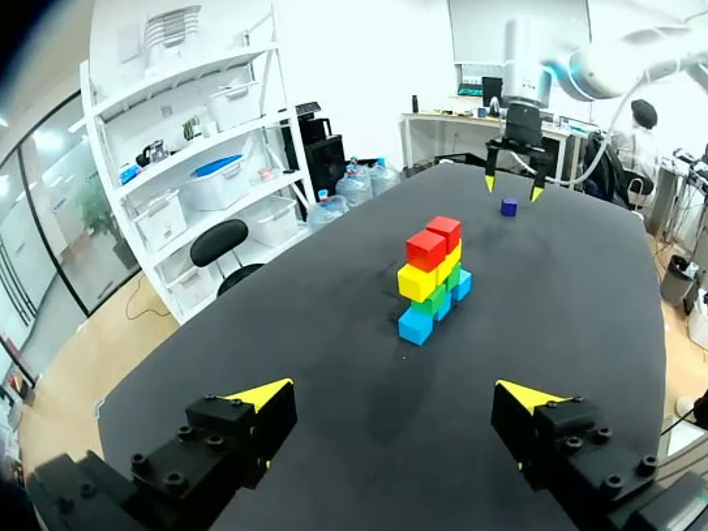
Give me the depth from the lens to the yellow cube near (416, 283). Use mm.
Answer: Around 283 mm.
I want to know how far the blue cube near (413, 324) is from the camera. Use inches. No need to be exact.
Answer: Around 12 in.
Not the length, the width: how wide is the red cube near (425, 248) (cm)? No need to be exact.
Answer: Around 4 cm.
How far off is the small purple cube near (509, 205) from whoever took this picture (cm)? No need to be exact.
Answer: Around 54 cm.
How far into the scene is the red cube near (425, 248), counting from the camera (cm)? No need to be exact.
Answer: Around 27 cm.
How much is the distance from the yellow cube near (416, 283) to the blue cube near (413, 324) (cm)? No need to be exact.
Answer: Around 5 cm.
